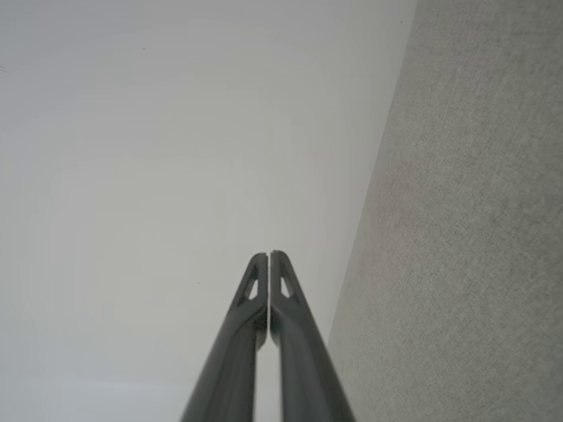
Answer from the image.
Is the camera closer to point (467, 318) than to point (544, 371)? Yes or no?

No

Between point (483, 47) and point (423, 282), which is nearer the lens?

Point (483, 47)

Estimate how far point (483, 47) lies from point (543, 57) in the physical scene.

5.3 centimeters

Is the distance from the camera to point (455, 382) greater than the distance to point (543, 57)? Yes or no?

Yes

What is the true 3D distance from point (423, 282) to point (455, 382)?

7.4 centimeters

